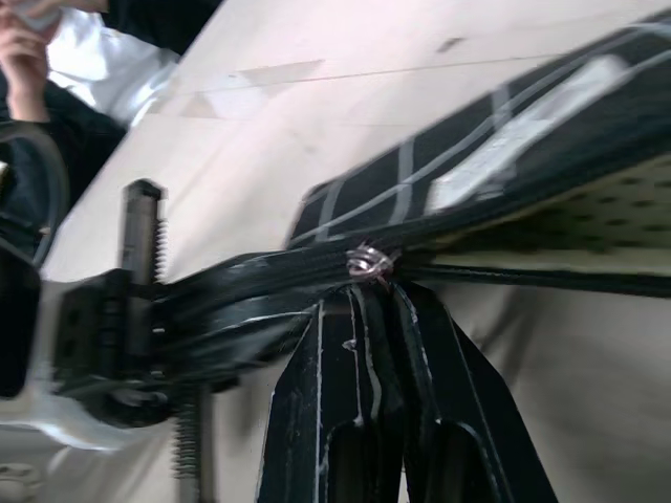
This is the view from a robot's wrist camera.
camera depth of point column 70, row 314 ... 5.4 in.
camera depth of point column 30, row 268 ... 5.6 in.
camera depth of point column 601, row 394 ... 3.8 in.
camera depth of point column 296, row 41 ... 13.5 in.
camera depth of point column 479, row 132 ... 4.6 in.
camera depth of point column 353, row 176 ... 6.3 in.
